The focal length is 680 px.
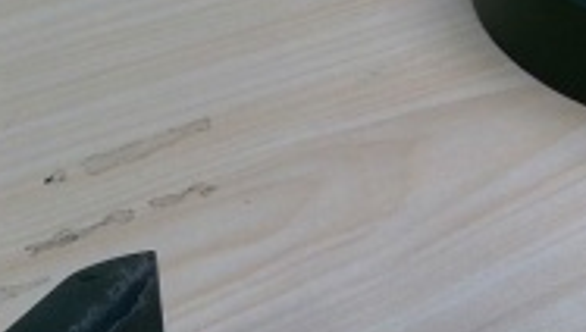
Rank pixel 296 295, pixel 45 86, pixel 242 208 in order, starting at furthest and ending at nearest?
pixel 45 86 → pixel 242 208 → pixel 296 295

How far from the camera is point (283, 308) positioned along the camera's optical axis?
170 mm

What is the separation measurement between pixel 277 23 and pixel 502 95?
86 mm

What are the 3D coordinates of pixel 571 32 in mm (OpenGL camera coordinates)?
(82, 39, -196)

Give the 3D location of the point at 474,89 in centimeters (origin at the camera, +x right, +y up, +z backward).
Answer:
(5.8, 2.4, -21.6)

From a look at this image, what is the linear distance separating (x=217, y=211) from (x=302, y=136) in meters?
0.04

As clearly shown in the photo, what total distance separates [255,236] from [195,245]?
0.02 metres

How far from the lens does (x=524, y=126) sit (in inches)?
7.94

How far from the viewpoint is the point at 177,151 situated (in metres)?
0.21

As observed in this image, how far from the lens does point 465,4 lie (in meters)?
0.25

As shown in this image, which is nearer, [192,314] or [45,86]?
[192,314]

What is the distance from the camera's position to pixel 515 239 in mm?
174

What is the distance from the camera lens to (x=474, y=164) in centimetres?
19.5

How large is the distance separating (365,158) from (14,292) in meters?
0.10

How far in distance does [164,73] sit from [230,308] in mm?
99

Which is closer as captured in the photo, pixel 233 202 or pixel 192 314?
pixel 192 314

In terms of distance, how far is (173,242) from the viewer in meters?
0.19

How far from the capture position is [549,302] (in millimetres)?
160

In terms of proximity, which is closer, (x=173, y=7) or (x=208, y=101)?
(x=208, y=101)

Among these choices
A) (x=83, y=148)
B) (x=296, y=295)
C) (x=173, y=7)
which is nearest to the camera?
(x=296, y=295)

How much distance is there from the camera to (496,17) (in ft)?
0.73

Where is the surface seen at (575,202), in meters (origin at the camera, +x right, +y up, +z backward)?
(0.078, -0.010, -0.180)

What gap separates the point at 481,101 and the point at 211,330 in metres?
0.11
